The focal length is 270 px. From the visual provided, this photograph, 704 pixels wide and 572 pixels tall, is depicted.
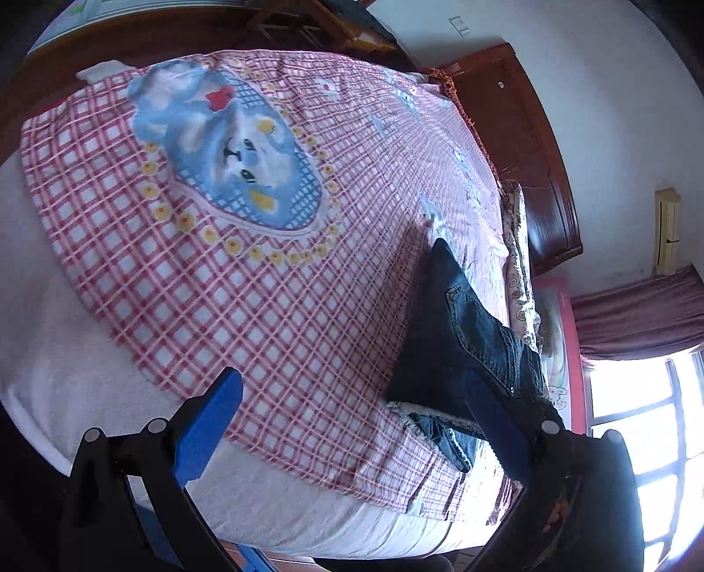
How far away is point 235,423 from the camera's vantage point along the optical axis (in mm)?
127

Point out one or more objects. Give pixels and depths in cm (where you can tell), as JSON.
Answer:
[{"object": "patterned pillow", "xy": [518, 246], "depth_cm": 116.5}, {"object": "blanket", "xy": [285, 307], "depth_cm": 17.0}, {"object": "pants", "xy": [453, 333]}, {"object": "frayed hem", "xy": [421, 417]}, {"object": "bright window", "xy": [650, 422]}, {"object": "wooden headboard", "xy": [523, 145], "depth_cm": 136.0}]

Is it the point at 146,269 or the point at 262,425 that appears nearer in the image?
the point at 146,269

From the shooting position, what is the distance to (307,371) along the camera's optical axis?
174mm

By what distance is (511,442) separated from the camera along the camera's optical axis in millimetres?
65

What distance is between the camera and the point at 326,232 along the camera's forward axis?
21.4 cm

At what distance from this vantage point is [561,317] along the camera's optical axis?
1510mm

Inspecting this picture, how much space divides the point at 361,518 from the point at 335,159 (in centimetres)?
33.6

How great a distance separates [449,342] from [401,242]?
5.31 inches

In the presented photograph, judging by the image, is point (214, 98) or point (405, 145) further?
point (405, 145)

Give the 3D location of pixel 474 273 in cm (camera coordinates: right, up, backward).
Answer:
(28.3, 5.0, -58.2)

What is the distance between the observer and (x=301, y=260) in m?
0.187

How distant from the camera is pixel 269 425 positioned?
0.468 ft

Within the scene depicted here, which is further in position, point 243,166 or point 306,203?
point 306,203

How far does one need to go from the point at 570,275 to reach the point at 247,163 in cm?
269.5

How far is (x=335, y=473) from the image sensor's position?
0.171 metres

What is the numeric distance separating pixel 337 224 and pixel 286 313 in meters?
0.097

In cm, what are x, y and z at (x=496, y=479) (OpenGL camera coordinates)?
(39.5, -50.3, -53.6)
